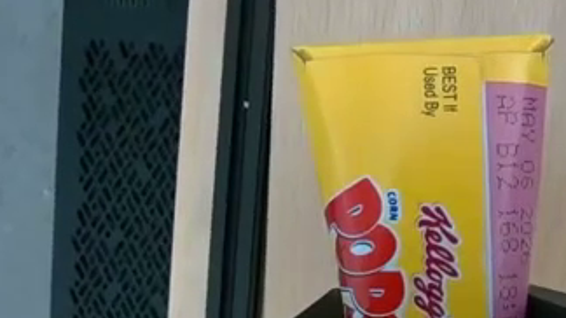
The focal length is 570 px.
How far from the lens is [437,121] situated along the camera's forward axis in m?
0.080

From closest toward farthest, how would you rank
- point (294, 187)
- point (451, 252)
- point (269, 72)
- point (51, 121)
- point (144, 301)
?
point (451, 252), point (294, 187), point (269, 72), point (144, 301), point (51, 121)

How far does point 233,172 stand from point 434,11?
9.8 centimetres

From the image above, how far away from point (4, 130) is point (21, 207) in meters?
0.165

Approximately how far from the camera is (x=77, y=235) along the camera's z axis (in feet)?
1.920

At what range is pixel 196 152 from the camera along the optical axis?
0.247 meters

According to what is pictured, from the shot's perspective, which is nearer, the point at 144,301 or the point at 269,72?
the point at 269,72

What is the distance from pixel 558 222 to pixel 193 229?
0.145m

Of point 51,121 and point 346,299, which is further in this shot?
point 51,121

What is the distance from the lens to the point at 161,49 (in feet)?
1.889

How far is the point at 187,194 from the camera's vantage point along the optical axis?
0.248 meters

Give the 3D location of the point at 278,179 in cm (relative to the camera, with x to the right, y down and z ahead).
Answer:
(-0.1, 0.8, 21.0)

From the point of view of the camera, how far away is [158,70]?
0.575 m

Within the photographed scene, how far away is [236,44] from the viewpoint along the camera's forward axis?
0.776ft

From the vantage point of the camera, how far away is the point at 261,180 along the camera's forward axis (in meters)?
0.222

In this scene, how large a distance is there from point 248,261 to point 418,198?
0.495ft

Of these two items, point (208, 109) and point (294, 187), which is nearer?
point (294, 187)

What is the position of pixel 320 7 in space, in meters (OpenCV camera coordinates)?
(0.014, -0.054, 0.211)

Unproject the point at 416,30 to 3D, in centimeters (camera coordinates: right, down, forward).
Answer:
(4.8, -4.5, 20.1)

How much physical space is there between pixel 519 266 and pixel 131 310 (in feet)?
1.767

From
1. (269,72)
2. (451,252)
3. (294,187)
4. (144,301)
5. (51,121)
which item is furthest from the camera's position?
(51,121)

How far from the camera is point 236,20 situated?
0.238 meters

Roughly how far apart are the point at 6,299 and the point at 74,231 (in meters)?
0.823
